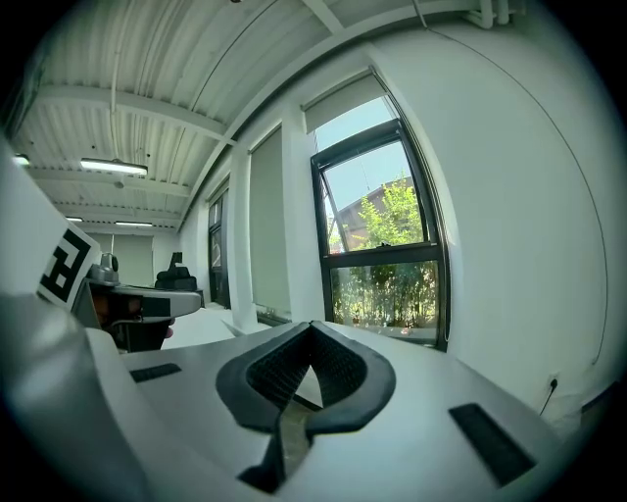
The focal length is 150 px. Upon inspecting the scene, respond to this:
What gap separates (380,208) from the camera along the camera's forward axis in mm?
912

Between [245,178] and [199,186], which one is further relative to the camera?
[199,186]

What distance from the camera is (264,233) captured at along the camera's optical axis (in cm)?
133.9

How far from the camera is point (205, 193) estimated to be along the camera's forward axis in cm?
243.5

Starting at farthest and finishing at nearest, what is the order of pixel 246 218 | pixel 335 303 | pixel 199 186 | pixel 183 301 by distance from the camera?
1. pixel 199 186
2. pixel 246 218
3. pixel 335 303
4. pixel 183 301

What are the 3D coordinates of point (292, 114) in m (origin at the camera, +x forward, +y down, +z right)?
(0.998, -1.145, -0.168)

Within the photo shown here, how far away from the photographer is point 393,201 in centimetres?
85.7

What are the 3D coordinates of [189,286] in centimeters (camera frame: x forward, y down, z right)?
(181.5, 56.9, -183.8)

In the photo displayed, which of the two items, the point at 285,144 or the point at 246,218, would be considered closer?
the point at 285,144

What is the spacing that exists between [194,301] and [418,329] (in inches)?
43.17

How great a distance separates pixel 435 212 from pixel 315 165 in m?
0.913

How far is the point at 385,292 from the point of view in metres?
0.886

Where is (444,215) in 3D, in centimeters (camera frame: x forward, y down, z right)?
(55.7, -16.0, 62.6)

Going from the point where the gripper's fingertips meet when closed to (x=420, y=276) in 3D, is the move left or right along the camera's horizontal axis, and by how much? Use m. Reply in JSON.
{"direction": "right", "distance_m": 0.652}

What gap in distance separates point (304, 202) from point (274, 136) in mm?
1022

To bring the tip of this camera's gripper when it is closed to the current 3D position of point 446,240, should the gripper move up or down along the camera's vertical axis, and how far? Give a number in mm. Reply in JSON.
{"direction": "up", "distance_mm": 92}

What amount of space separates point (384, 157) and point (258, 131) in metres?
1.399

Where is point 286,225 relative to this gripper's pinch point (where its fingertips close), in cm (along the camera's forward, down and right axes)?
(80.2, -19.6, -15.3)

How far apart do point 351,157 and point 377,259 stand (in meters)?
0.792

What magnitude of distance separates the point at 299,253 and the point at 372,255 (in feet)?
1.444

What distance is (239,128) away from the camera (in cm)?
147.1

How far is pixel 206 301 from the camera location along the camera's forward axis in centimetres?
248.5

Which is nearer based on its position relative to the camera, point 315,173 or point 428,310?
point 428,310

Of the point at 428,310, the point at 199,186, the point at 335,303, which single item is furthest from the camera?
the point at 199,186

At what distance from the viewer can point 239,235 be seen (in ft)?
4.805

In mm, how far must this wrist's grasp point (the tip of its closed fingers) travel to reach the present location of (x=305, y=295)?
788

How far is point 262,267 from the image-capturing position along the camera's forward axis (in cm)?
135.3
